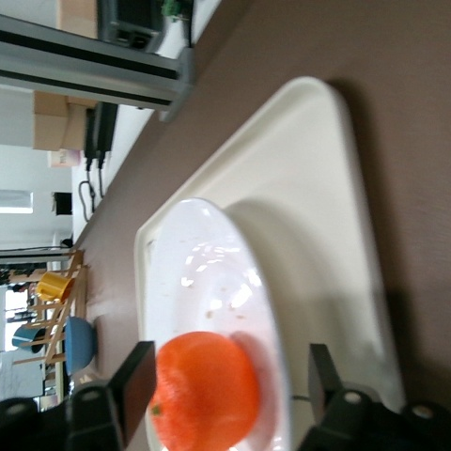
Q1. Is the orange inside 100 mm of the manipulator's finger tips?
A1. Yes

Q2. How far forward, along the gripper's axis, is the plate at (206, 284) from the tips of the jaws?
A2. 129 mm

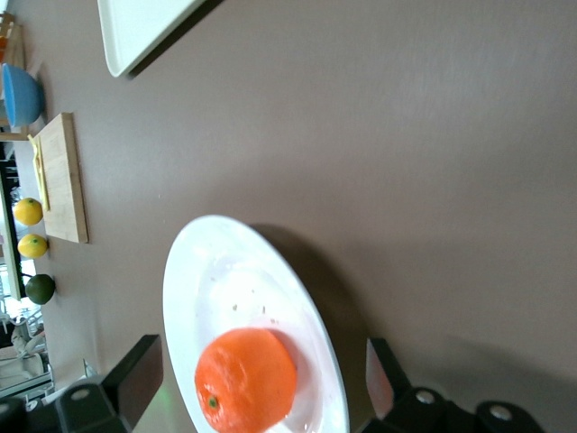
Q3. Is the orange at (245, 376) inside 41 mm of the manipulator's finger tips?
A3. No

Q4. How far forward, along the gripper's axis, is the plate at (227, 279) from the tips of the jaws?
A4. 145 mm

